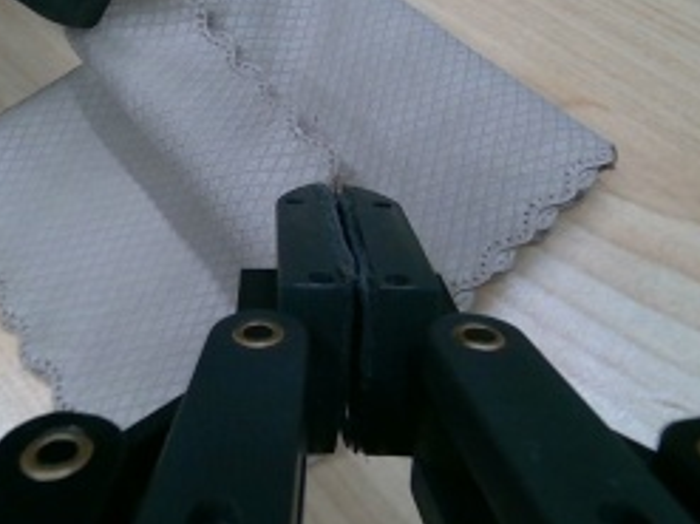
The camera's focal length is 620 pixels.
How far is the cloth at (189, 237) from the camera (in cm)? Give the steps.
True span ≈ 13.0 cm
Edge pixels: (42, 374), (426, 21)
Span in the image = sqrt((426 - 42)^2 + (374 - 21)^2) = 522 px
Distance = focal length * true span / span in the image = 620 * 13.0 / 522 = 15.4 cm
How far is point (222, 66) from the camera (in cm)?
14.4
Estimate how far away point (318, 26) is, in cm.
17.1
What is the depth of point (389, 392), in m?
0.08
